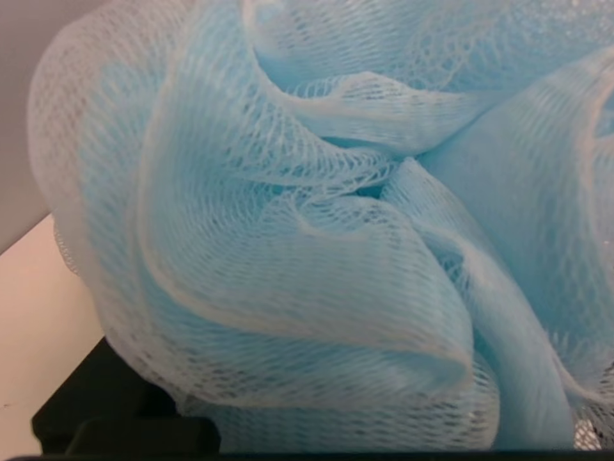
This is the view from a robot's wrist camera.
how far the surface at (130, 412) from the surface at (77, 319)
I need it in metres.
roughly 0.140 m
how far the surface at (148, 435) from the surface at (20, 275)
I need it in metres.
roughly 0.174 m
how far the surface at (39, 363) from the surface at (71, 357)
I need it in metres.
roughly 0.013 m
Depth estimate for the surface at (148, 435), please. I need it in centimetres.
roughly 5.9 cm
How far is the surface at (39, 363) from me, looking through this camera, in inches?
roughly 7.1 in
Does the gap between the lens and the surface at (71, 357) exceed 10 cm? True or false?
true
